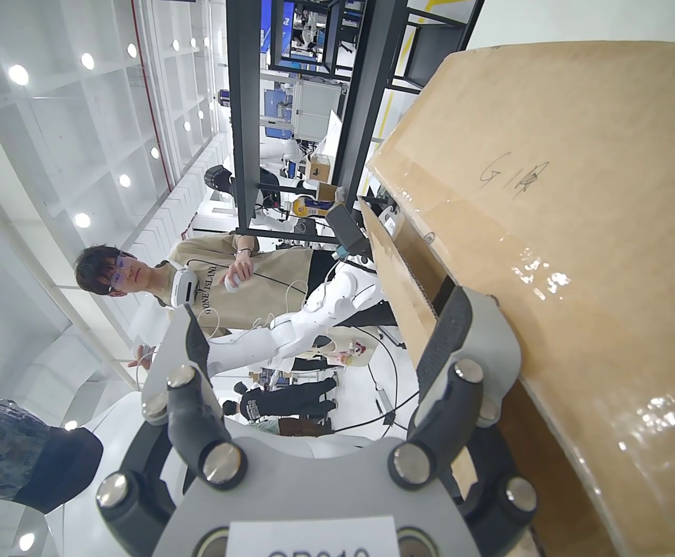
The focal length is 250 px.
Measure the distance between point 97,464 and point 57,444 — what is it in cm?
7.6

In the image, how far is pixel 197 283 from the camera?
38.01 inches

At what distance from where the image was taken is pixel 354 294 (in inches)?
19.45

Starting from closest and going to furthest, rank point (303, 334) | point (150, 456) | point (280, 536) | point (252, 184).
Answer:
point (280, 536) < point (150, 456) < point (303, 334) < point (252, 184)

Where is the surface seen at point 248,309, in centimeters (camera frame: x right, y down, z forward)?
(-31.4, 13.0, 97.4)

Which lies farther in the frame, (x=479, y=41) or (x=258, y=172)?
(x=258, y=172)

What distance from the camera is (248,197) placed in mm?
774

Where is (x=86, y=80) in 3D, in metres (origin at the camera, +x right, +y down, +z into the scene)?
(-3.290, -2.642, 3.074)

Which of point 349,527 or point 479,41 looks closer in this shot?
point 349,527

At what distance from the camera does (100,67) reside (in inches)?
127.05

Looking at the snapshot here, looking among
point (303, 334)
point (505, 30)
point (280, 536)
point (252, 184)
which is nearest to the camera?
point (280, 536)

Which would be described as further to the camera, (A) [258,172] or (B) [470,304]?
(A) [258,172]

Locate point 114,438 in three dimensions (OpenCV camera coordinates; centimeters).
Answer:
(-35.4, 26.5, 39.9)

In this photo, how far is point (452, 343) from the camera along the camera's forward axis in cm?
8.1

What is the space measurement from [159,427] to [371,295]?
1.407ft

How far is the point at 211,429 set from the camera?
6.6 cm

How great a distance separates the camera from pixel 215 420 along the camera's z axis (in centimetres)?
7.0

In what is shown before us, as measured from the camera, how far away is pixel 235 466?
0.180 feet

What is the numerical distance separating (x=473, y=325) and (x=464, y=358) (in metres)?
0.011

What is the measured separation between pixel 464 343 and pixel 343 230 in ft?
0.923

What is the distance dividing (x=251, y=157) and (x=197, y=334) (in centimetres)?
79.1

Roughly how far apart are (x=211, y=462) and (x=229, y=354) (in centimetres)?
59.3

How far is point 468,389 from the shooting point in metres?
0.069
